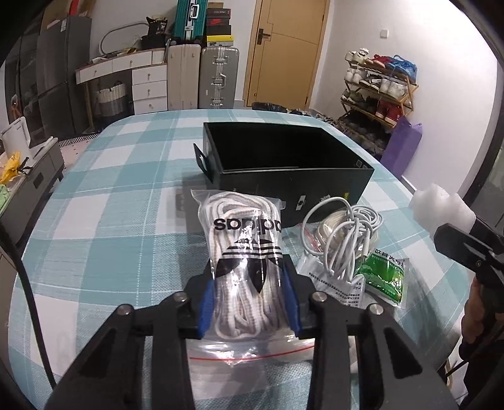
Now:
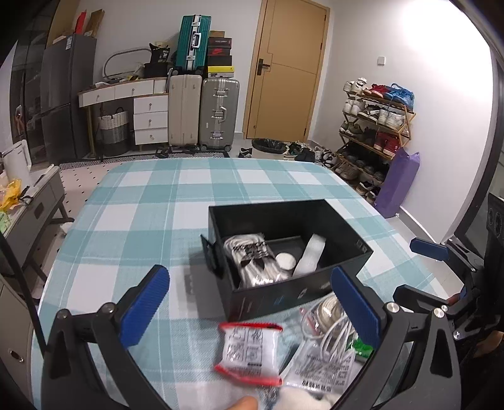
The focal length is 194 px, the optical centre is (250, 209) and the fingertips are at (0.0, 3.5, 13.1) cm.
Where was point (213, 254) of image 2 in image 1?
[206, 163]
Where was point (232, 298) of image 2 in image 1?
[221, 182]
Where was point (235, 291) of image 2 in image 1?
[224, 173]
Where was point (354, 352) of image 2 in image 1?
[364, 279]
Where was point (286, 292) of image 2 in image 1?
[282, 196]
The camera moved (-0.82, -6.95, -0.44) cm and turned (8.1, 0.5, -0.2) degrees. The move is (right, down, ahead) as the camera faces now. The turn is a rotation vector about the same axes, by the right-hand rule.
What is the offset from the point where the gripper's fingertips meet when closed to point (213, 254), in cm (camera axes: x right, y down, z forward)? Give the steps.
In image 1: (206, 163)
Lens distortion: small
Corrected for the turn = (206, 163) rotated by (-8.1, -0.5, 0.2) degrees = (205, 191)
Parallax in y = 191 - 254 = -63 px
Pixels from centre = 191 - 209 = -18 px
Depth = (focal length * move down - pixels from centre * move ahead) / parallax = (194 * (-6.95) - (-18) * (-0.44)) / (-63) = (-1348.3 - 7.92) / (-63) = -1356.22 / (-63) = 21.5 cm
Right of the camera: about -4.3 cm
Down from the camera: about 5.2 cm
Offset = (right, down, depth) - fingertips = (-4.3, 5.2, 21.5) - (0.0, 3.5, 13.1) = (-4.3, 1.7, 8.4) cm
Between the fingers? no
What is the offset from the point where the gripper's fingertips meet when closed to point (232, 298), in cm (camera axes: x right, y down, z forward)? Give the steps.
In image 1: (221, 182)
Lens distortion: too large to triangulate
Depth: about 14.4 cm
Right of the camera: about -1.4 cm
Down from the camera: about 7.2 cm
Offset = (right, down, depth) - fingertips = (-1.4, 7.2, 14.4) - (0.0, 3.5, 13.1) = (-1.4, 3.7, 1.3) cm
Between the fingers? no
